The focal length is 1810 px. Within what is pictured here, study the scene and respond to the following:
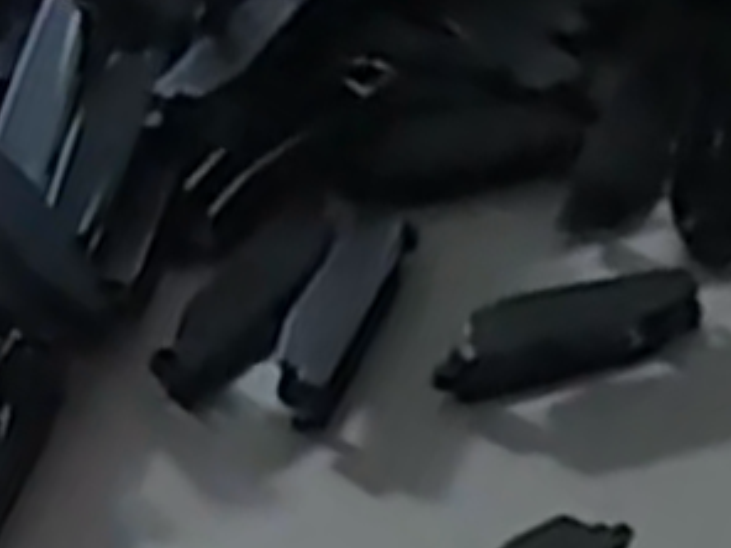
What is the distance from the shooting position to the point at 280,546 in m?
0.446

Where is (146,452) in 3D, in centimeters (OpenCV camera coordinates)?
(-5.5, 4.5, 45.8)

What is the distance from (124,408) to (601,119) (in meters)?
0.166

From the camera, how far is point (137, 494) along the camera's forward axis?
45.0cm

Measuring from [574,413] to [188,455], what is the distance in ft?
0.329

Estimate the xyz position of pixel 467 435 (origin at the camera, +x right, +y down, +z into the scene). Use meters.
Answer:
(0.026, 0.042, 0.474)

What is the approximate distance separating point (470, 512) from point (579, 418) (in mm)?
43

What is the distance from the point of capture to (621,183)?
531 millimetres

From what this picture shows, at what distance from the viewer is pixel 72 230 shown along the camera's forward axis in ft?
1.569

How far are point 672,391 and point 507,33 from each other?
126 mm

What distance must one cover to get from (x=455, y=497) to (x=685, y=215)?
0.367 feet

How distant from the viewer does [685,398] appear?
48.7cm

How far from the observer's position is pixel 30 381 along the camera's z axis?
1.498ft

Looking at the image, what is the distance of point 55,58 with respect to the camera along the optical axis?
0.506 meters

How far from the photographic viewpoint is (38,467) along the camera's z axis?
447 mm

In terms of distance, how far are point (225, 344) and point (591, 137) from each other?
132mm

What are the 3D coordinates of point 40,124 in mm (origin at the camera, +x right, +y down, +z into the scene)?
(-89, -41, 495)

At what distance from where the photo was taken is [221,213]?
493 mm
